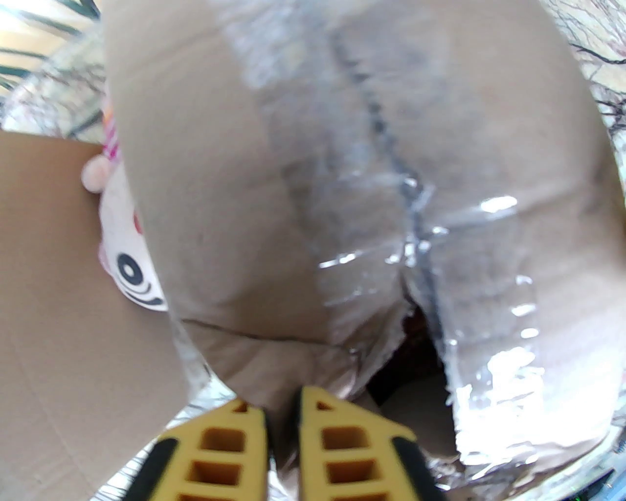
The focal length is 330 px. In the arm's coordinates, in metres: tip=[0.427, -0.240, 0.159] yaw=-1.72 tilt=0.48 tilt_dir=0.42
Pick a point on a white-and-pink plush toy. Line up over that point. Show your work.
White-and-pink plush toy: at (122, 253)
Where the gripper would land: (267, 391)
Offset right in the picture ≈ -0.104 m
Offset up in the picture ≈ 0.032 m
Picture right, in the arm's axes = (cos(yaw), sin(yaw)) = (cos(-1.72), sin(-1.72)) = (-0.149, -0.989)
Picture up, in the arm's axes = (-sin(yaw), cos(yaw)) = (0.989, -0.149)
Move = offset right × picture right + offset up × picture up = -0.104 × (-0.149, -0.989) + 0.032 × (0.989, -0.149) = (0.047, 0.098) m
Target = tip + move = (0.427, -0.240) + (0.047, 0.098) = (0.474, -0.142) m
Distance to move = √(0.047² + 0.098²) = 0.109 m
Lined up before the move (within 0.02 m)? 0.109 ≥ 0.02, so no
